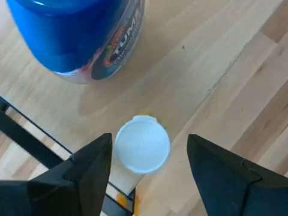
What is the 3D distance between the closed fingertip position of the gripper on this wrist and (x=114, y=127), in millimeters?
53

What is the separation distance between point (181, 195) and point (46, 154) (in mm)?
252

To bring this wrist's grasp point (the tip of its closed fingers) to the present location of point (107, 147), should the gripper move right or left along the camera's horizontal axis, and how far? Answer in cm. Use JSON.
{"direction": "left", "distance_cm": 2.2}

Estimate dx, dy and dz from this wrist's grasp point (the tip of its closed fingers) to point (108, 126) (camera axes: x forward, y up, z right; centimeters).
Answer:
(4.4, 0.5, -3.3)

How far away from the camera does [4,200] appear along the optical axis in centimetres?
3.3

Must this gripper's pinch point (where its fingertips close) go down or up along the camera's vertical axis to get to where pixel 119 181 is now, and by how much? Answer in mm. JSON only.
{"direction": "down", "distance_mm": 39}

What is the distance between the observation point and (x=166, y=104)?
6.00 inches

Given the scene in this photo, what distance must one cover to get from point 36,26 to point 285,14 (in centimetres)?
34.9

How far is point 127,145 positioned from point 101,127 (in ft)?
0.218

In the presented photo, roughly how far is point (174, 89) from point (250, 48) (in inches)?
8.29

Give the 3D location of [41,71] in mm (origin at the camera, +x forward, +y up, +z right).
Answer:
(152, 29, -83)

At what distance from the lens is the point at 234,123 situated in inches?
11.92

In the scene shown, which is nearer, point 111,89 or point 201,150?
point 201,150

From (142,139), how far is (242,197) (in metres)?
0.046

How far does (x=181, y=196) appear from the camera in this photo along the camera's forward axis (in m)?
0.312

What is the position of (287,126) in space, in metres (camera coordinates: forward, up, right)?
(0.301, -0.029, 0.217)

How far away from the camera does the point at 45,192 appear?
3.9cm

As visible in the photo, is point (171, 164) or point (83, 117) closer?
point (83, 117)

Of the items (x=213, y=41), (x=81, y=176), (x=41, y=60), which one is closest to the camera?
(x=81, y=176)

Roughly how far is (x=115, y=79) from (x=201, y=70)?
0.220ft

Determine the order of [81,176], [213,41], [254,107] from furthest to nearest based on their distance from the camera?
[254,107]
[213,41]
[81,176]

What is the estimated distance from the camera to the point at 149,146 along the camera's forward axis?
9.2cm

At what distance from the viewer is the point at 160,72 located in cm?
15.1

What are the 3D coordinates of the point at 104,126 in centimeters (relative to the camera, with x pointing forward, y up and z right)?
(15.3, -1.5, -3.1)

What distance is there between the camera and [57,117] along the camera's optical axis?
0.504 feet

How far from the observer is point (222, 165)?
0.073m
